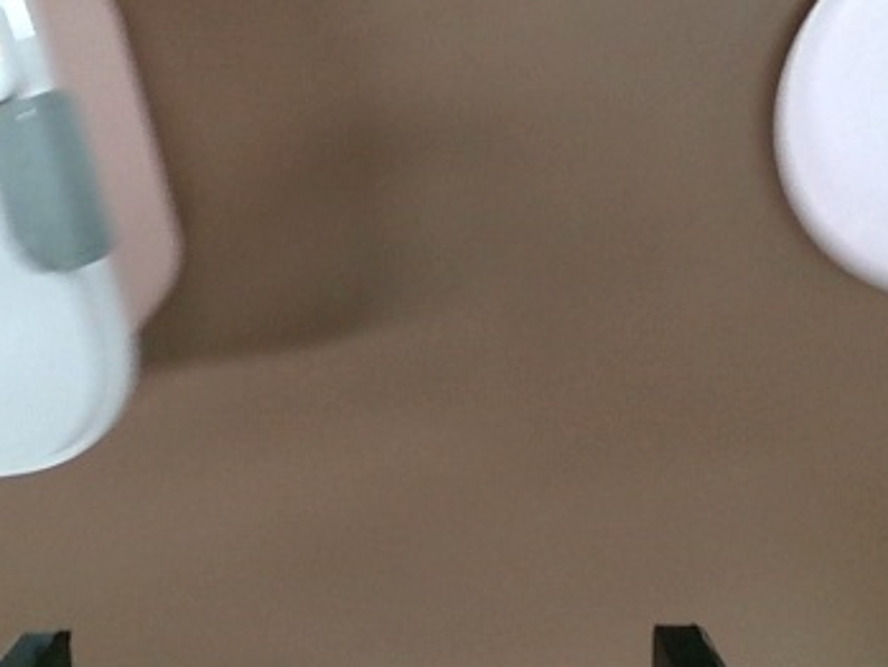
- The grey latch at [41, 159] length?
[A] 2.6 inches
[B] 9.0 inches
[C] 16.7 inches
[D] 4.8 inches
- A
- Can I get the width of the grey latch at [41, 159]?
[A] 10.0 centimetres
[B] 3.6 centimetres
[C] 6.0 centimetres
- B
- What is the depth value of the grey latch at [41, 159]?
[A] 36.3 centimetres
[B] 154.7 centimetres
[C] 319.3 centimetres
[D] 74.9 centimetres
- A
